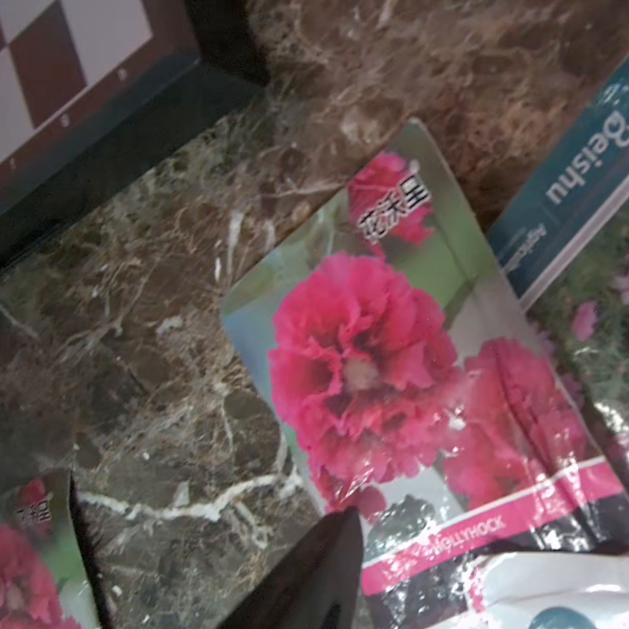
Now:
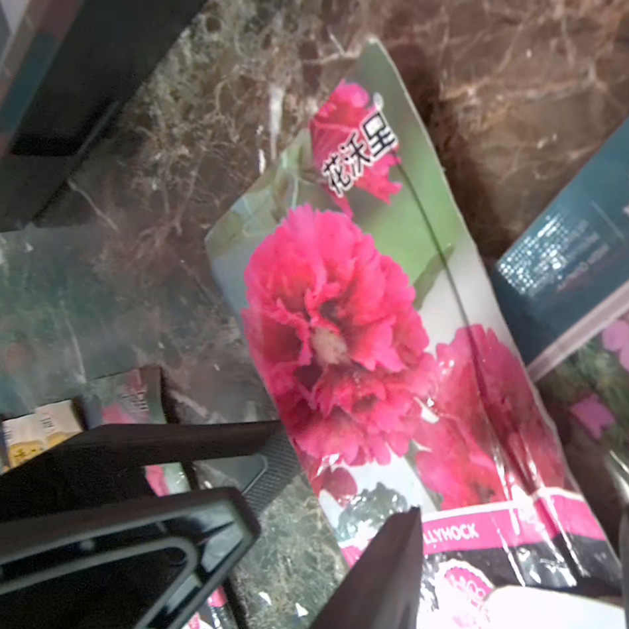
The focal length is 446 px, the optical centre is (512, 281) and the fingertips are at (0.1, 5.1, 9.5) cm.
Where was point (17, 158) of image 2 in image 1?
out of view
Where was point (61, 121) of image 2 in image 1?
[2, 238]
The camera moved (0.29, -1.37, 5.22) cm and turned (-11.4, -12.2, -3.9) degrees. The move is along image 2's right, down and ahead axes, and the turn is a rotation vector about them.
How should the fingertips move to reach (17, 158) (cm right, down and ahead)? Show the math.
Same point in image 1: out of view, so can't triangulate
Estimated depth ≈ 18.1 cm
Right of the camera ≈ -20.2 cm
Down from the camera ≈ -4.7 cm
Offset = (right, down, depth) − fingertips = (-20.2, -4.7, 18.1) − (0.1, 5.1, 9.5) = (-20.3, -9.8, 8.6) cm
If I closed now, would that point be between the fingertips? no
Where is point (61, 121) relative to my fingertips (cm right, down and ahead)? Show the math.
Same point in image 1: (2, 238)
Lens distortion: small
Corrected for the turn = (2, 238) rotated by (11.4, 12.2, 3.9) degrees = (171, 135)
Disparity in x = 171 − 61 = 110 px
Pixels from centre = 171 − 512 = -341 px
Depth = (focal length × move right − pixels from centre × move ahead) / disparity = (446 × 0.29 − (-341) × 5.22) / 110 = (129.34 − (-1780.02)) / 110 = 1909.36 / 110 = 17.4 cm
Right of the camera ≈ -17.6 cm
Down from the camera ≈ -5.9 cm
Offset = (right, down, depth) − fingertips = (-17.6, -5.9, 17.4) − (0.1, 5.1, 9.5) = (-17.7, -11.0, 7.9) cm
If I closed now, would that point be between the fingertips? no
